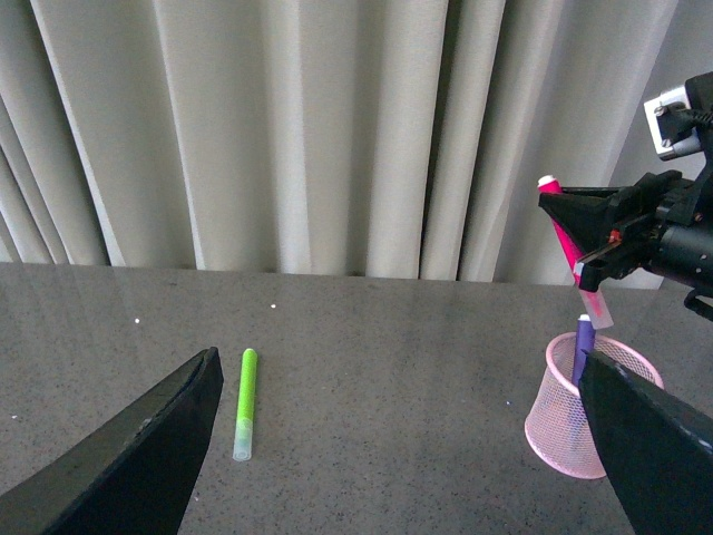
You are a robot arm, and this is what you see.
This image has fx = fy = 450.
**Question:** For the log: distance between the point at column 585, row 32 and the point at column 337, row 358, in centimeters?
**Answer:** 47.2 centimeters.

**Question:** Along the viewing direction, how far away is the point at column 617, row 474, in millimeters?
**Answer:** 87 millimeters.

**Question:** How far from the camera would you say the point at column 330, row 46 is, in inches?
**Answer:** 19.7 inches.

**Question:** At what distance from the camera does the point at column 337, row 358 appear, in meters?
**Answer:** 0.511 meters.

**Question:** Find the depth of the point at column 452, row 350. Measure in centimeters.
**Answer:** 53.4 centimeters.

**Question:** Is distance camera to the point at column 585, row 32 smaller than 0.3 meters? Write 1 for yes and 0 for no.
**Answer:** 0

